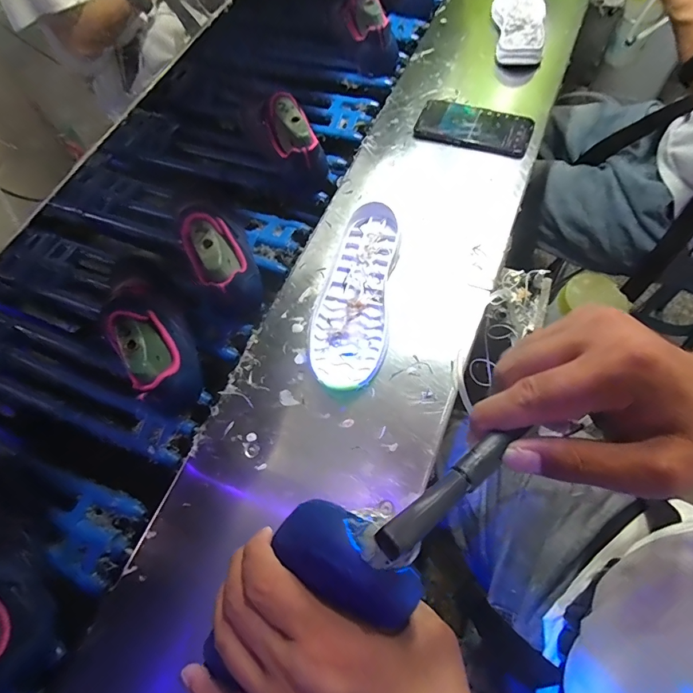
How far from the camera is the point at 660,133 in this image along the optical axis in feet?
2.16

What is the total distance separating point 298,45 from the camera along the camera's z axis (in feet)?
2.67

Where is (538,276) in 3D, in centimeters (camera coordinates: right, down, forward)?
(24.8, -8.9, 53.5)

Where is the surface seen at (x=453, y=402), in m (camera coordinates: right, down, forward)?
(0.111, 0.058, 0.432)

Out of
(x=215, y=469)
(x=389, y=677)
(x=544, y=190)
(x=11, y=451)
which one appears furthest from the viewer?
(x=544, y=190)

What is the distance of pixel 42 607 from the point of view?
1.318ft

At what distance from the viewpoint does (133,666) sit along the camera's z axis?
1.353 ft

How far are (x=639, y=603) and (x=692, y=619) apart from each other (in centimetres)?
3.6

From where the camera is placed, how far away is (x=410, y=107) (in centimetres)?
64.0

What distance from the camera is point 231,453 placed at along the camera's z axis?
441mm

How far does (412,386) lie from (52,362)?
47.4 centimetres

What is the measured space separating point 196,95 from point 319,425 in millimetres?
654

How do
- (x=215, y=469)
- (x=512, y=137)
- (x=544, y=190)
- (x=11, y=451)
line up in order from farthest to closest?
(x=544, y=190) > (x=512, y=137) > (x=11, y=451) > (x=215, y=469)

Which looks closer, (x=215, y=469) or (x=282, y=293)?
(x=215, y=469)

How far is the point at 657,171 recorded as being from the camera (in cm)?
62.2

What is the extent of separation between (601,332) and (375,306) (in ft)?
0.99

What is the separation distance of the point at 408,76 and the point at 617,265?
1.541 ft

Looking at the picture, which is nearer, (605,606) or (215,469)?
(605,606)

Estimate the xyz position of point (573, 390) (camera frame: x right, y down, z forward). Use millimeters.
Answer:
(104, 20, 189)

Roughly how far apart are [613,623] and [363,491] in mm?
217

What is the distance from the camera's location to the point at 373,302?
486mm

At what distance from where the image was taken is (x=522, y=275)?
546mm
